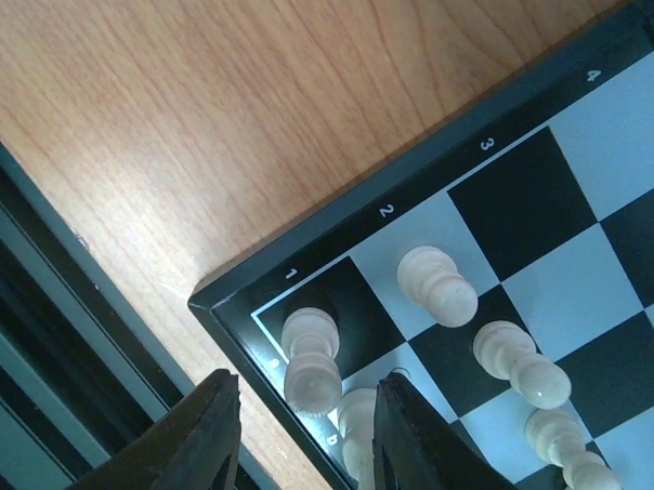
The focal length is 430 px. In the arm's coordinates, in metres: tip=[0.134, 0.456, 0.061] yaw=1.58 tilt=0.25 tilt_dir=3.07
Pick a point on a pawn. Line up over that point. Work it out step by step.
Pawn: pixel (429, 278)
Going straight down, the gripper lands at: (312, 396)
Gap right in the picture: about 0.027 m
Gap up in the picture: about 0.024 m
Picture right, in the arm's axes = (cos(yaw), sin(yaw)) = (cos(1.58), sin(1.58)) = (-0.009, 1.000)
Picture up, in the arm's axes = (-sin(yaw), cos(yaw)) = (-1.000, -0.009)
Move = gap right * picture right + gap up * picture up = 0.027 * (-0.009, 1.000) + 0.024 * (-1.000, -0.009) = (-0.024, 0.027) m
New position = tip + move = (0.134, 0.456) + (-0.024, 0.027) = (0.110, 0.483) m
Length of the move = sqrt((-0.024)^2 + 0.027^2) = 0.036 m
Lined up to begin with (within 0.02 m)? 0.036 >= 0.02, so no
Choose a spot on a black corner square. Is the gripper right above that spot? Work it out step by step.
Black corner square: pixel (522, 206)
Going straight down, the gripper lands at: (312, 396)
Gap right in the picture: about 0.057 m
Gap up in the picture: about 0.040 m
Picture right, in the arm's axes = (cos(yaw), sin(yaw)) = (cos(1.58), sin(1.58)) = (-0.009, 1.000)
Picture up, in the arm's axes = (-sin(yaw), cos(yaw)) = (-1.000, -0.009)
Move = gap right * picture right + gap up * picture up = 0.057 * (-0.009, 1.000) + 0.040 * (-1.000, -0.009) = (-0.041, 0.057) m
New position = tip + move = (0.134, 0.456) + (-0.041, 0.057) = (0.093, 0.513) m
Length of the move = sqrt((-0.041)^2 + 0.057^2) = 0.070 m
Lined up (within 0.02 m)? 0.070 >= 0.02, so no
